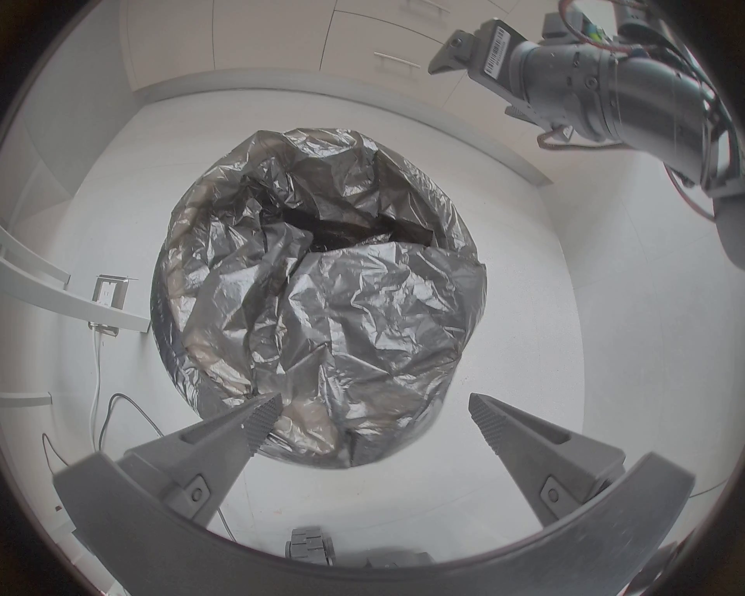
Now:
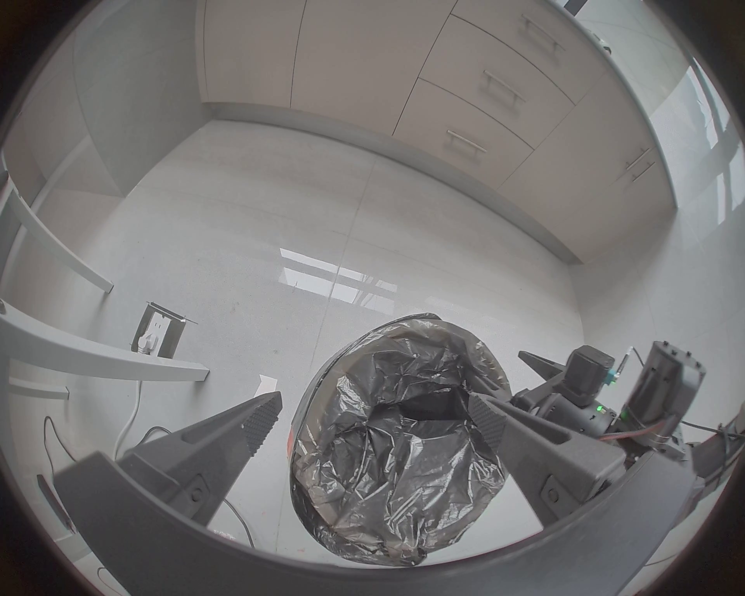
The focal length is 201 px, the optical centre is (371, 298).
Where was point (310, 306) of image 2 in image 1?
hidden
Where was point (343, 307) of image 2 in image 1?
hidden
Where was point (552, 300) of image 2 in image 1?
[523, 217]
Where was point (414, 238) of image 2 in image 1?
hidden
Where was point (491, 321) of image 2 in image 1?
hidden
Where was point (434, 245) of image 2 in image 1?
hidden
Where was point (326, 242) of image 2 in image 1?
hidden
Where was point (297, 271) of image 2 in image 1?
hidden
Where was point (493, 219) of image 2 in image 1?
[446, 140]
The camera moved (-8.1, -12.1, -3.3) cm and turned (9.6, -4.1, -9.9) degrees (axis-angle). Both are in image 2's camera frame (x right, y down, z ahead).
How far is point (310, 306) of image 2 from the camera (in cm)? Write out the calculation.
Match in image 1: hidden, so can't triangulate
Depth by eye: about 41.4 cm
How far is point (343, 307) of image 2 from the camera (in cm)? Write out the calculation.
Match in image 1: hidden, so can't triangulate
Depth by eye: about 43.4 cm
